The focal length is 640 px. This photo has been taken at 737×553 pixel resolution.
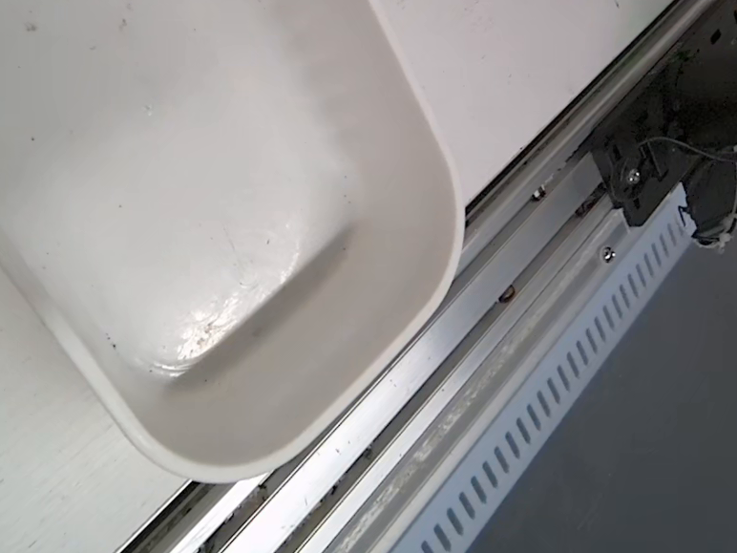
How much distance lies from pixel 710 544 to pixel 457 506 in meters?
0.267

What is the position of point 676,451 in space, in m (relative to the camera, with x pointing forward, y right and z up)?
(0.484, 0.220, -0.116)

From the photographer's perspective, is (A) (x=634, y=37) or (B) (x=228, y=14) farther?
(A) (x=634, y=37)

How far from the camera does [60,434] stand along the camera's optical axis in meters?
0.248

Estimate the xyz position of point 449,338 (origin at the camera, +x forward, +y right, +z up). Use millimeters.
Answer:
(358, 43, -31)

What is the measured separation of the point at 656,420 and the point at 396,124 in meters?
0.301

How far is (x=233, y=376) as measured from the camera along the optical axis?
28.5 cm

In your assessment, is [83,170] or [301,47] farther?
[301,47]

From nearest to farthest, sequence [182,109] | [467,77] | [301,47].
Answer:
[182,109] < [301,47] < [467,77]

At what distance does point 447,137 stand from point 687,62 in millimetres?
212

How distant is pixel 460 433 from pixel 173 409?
0.169m

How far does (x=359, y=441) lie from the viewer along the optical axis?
0.328 m

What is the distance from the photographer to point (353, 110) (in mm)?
303

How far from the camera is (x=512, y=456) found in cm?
38.9

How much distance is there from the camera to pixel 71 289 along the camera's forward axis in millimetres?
246

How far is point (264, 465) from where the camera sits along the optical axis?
232mm

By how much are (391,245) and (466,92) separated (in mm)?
101

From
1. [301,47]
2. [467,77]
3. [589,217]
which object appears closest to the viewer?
[301,47]

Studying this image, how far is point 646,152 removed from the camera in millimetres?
439

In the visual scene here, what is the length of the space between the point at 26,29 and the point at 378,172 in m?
0.162

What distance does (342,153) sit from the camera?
0.311 meters

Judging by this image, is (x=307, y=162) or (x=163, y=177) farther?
(x=307, y=162)

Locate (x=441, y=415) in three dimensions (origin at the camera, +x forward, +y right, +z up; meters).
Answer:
(0.358, 0.039, -0.070)
